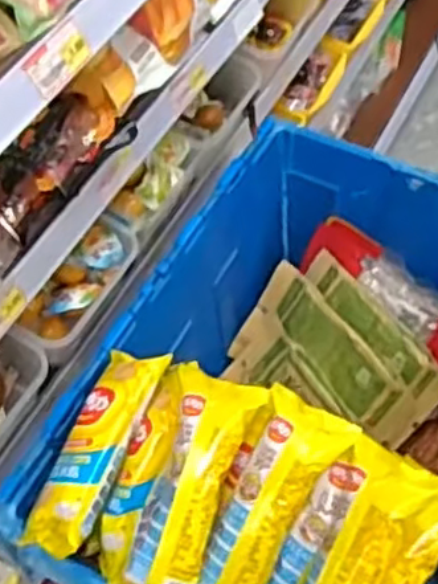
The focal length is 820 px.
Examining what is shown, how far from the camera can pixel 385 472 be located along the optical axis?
0.705 metres

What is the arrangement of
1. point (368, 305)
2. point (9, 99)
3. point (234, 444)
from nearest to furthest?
point (9, 99) < point (234, 444) < point (368, 305)

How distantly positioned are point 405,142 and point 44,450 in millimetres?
1438

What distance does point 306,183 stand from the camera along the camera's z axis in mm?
1089

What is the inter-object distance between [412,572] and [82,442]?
1.012 ft

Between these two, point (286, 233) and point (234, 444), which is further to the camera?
point (286, 233)

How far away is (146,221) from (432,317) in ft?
1.305

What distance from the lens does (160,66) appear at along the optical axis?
2.738 feet

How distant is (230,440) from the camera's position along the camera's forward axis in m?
0.733

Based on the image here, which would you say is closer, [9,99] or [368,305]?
[9,99]

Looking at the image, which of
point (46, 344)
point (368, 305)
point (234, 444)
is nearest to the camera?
point (234, 444)

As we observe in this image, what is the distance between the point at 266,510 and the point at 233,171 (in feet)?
1.415

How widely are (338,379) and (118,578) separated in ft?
1.326

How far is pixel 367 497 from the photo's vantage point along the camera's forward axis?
69.3 cm

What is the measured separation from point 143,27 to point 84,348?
0.357 metres

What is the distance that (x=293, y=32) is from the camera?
1.163 m

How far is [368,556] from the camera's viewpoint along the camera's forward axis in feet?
2.244

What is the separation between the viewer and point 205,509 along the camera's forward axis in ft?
2.345

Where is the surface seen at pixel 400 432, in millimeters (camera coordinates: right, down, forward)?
(219, 167, 1008)

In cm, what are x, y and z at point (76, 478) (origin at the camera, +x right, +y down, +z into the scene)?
(-12.5, 16.2, 73.9)

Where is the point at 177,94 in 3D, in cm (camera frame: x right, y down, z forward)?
(-4.5, -21.8, 89.4)

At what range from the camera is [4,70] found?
642 millimetres
